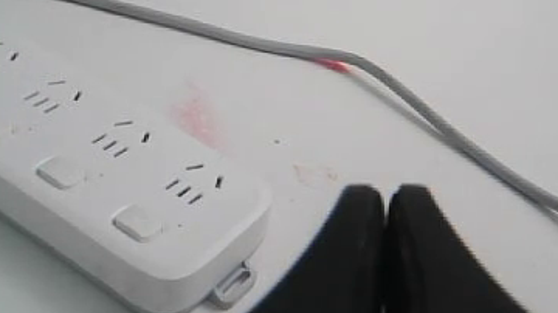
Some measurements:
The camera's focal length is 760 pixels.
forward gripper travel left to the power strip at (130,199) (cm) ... 16.9
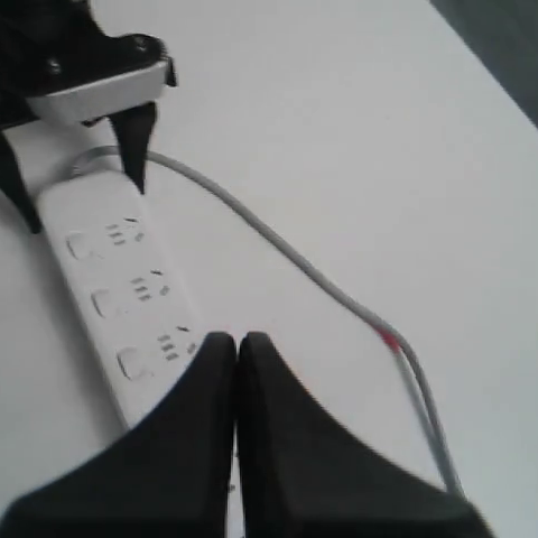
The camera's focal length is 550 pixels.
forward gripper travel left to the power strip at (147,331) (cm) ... 21.5
